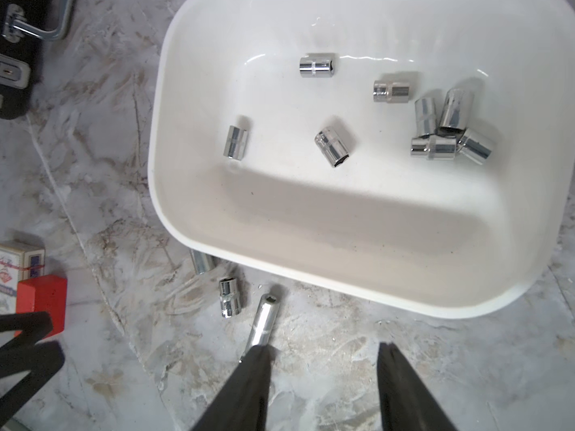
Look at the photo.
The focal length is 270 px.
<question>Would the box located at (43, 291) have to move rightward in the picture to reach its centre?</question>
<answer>yes</answer>
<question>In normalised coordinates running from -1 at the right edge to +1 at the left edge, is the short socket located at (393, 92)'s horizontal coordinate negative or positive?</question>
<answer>negative</answer>
